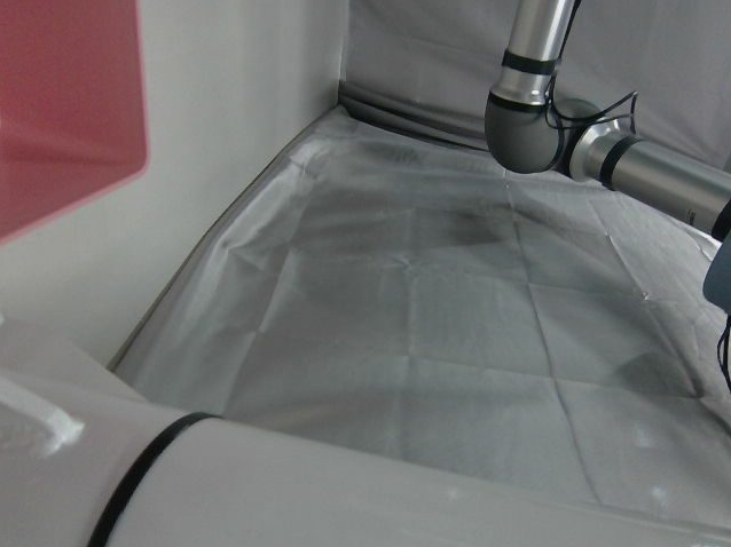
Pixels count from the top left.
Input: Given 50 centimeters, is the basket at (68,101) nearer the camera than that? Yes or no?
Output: yes
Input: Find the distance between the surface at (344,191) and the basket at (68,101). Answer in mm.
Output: 665
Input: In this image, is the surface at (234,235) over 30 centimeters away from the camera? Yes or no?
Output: yes
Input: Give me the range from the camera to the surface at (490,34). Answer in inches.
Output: 47.1
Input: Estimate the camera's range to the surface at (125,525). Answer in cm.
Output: 19.7
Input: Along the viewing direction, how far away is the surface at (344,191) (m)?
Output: 0.977
